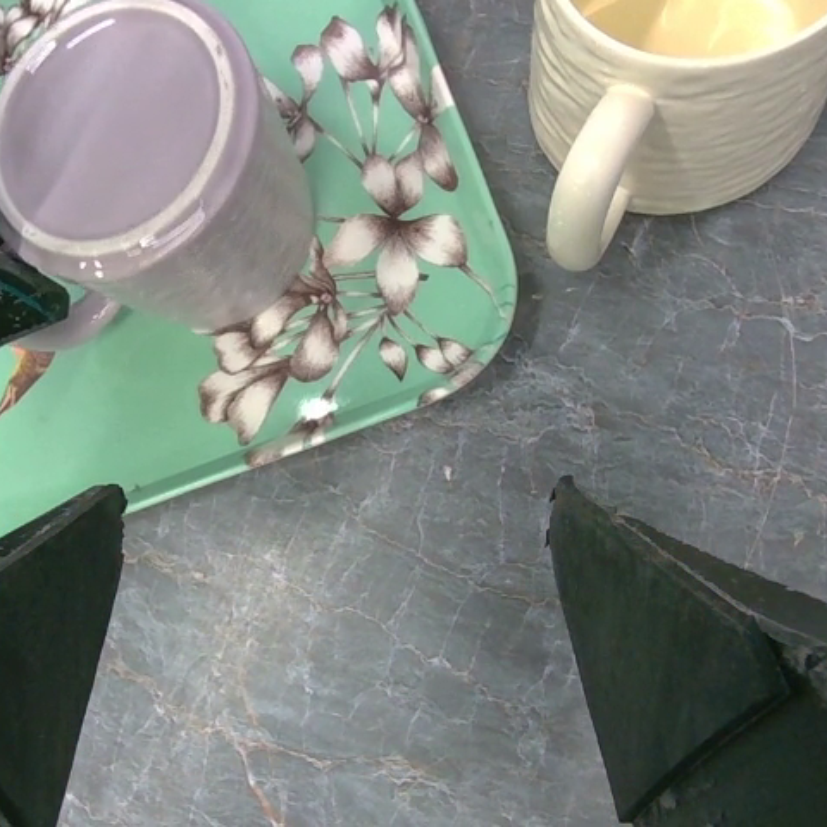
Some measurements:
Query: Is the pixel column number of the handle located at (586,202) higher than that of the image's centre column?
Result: Yes.
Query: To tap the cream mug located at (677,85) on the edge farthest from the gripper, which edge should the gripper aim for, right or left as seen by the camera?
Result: Right.
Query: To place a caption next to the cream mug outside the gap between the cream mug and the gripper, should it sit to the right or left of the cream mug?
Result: Right.
